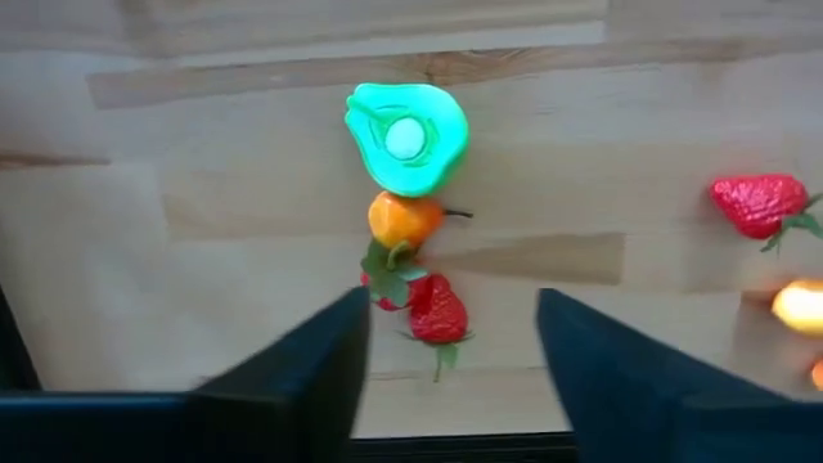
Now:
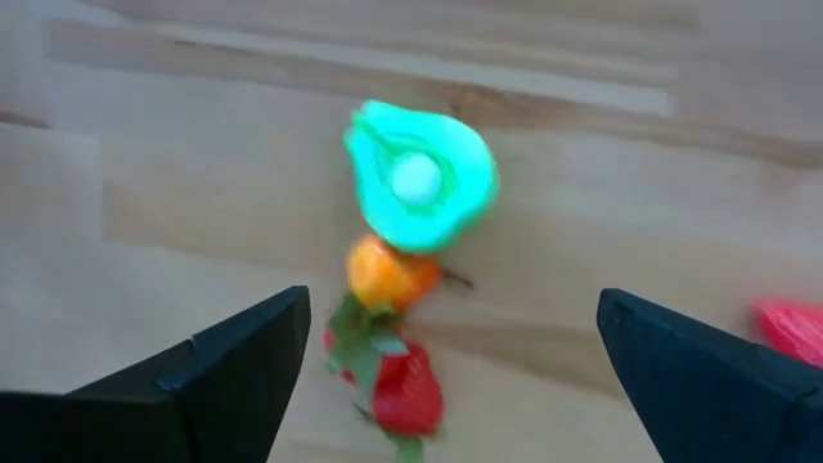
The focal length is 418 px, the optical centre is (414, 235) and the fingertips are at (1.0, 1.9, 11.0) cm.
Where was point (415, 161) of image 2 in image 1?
[401, 124]
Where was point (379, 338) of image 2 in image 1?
[403, 270]
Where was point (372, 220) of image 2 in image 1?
[378, 178]
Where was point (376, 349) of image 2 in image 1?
[402, 279]
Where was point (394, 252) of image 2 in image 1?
[400, 200]
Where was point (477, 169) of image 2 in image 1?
[452, 120]
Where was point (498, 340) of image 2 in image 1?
[501, 256]
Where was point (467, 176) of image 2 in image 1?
[445, 128]
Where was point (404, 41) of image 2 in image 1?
[374, 29]
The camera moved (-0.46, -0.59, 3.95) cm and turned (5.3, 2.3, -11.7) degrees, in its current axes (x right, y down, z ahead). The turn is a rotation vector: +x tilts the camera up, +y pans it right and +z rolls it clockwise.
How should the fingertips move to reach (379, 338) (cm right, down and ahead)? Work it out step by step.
Match in image 1: (403, 270)
Lens distortion: small
With the camera's turn undone = (403, 270) rotated by (-5.3, -2.3, 11.7) degrees = (375, 304)
Shift in y = 304 - 338 = -34 px
Pixels from centre = 304 - 235 = 69 px
Depth = (focal length * move down - pixels from centre * move ahead) / shift = (418 * (-0.59) - 69 * 3.95) / (-34) = (-246.62 - 272.55) / (-34) = -519.17 / (-34) = 15.3 cm
Right of the camera = (x - centre x) * depth / focal length = (379 - 414) * 15.3 / 418 = -1.3 cm
Down from the camera = (y - centre y) * depth / focal length = (338 - 235) * 15.3 / 418 = 3.8 cm
Offset = (right, down, depth) - fingertips = (-1.3, 3.8, 15.3) - (1.0, 1.9, 11.0) = (-2.3, 1.9, 4.3) cm
Between the fingers? no
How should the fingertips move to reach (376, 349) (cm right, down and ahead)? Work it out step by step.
Match in image 1: (402, 279)
Lens distortion: small
With the camera's turn undone = (402, 279) rotated by (-5.3, -2.3, 11.7) degrees = (372, 313)
Shift in y = 313 - 349 = -36 px
Pixels from centre = 313 - 235 = 78 px
Depth = (focal length * move down - pixels from centre * move ahead) / shift = (418 * (-0.59) - 78 * 3.95) / (-36) = (-246.62 - 308.1) / (-36) = -554.72 / (-36) = 15.4 cm
Right of the camera = (x - centre x) * depth / focal length = (376 - 414) * 15.4 / 418 = -1.4 cm
Down from the camera = (y - centre y) * depth / focal length = (349 - 235) * 15.4 / 418 = 4.2 cm
Offset = (right, down, depth) - fingertips = (-1.4, 4.2, 15.4) - (1.0, 1.9, 11.0) = (-2.4, 2.3, 4.4) cm
Between the fingers? no
